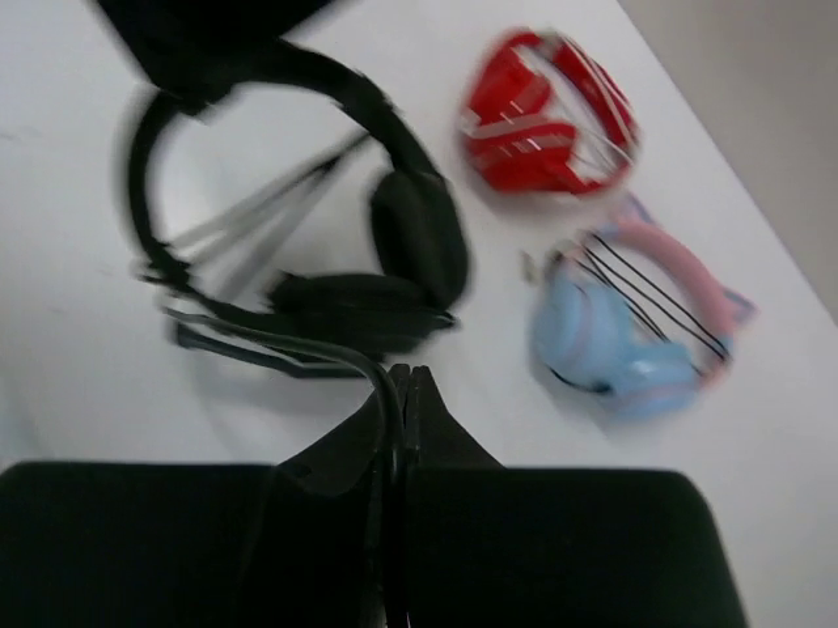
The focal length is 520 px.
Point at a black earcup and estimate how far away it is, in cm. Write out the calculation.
Pixel: (417, 234)
Edges: (399, 172), (438, 308)
Size in the image = sqrt((438 - 399)^2 + (308 - 172)^2) = 141 px
Physical size: about 7.8 cm
Distance = focal length * physical size / size in the image = 520 * 7.8 / 141 = 28.8 cm
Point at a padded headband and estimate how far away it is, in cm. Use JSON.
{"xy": [283, 64], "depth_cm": 26.3}
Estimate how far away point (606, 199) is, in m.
0.518
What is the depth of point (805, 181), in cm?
53.1
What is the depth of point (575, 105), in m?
0.538
